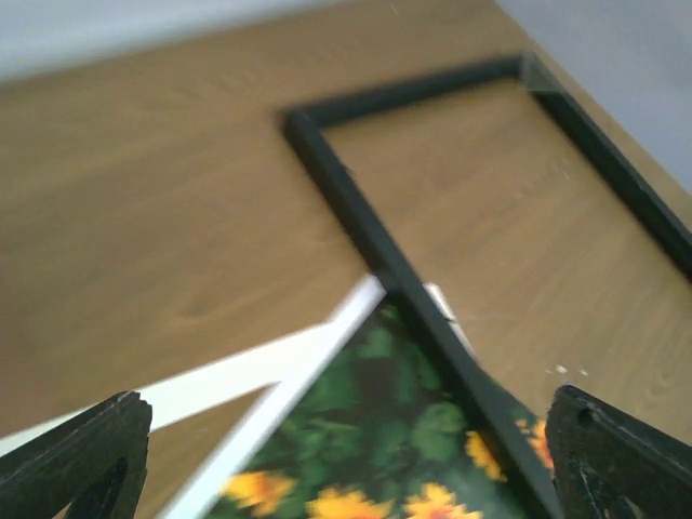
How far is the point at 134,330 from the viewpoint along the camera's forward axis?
0.864 feet

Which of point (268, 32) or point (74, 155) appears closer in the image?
point (74, 155)

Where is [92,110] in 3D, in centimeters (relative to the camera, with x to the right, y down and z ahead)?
(-19.3, -11.7, 32.2)

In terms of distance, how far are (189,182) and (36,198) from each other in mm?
99

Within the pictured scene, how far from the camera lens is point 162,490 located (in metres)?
0.232

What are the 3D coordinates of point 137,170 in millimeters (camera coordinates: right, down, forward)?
(-153, -69, 312)

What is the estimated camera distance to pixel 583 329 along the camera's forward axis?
1.227 feet

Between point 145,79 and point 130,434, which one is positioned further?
point 145,79

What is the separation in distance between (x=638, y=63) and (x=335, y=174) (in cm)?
47.2

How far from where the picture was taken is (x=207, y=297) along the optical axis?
0.286 m

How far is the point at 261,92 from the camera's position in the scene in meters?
0.382

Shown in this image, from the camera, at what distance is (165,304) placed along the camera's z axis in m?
0.276

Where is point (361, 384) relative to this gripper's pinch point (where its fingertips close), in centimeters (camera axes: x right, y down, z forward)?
(1.1, 4.9, 19.7)

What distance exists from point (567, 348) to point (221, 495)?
0.293 m

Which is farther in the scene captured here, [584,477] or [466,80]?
[466,80]

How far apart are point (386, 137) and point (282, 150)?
0.345 feet

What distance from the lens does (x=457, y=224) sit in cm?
38.3

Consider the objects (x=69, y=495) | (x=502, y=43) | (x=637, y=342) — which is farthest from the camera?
(x=502, y=43)

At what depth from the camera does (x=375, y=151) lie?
0.392 metres

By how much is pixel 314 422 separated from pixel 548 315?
22.8 cm

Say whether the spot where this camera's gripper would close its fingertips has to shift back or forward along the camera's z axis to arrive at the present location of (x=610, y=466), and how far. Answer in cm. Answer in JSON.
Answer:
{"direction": "back", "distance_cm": 2.3}

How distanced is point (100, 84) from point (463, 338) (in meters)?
0.351

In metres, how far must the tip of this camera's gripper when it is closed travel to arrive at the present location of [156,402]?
0.197

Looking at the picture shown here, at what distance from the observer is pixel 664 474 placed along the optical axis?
0.060 m

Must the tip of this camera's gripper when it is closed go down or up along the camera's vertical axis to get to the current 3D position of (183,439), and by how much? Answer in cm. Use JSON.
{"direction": "down", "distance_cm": 6.8}

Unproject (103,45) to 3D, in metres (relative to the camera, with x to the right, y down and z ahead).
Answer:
(-0.202, -0.183, 0.352)

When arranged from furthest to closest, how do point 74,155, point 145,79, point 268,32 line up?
point 268,32
point 145,79
point 74,155
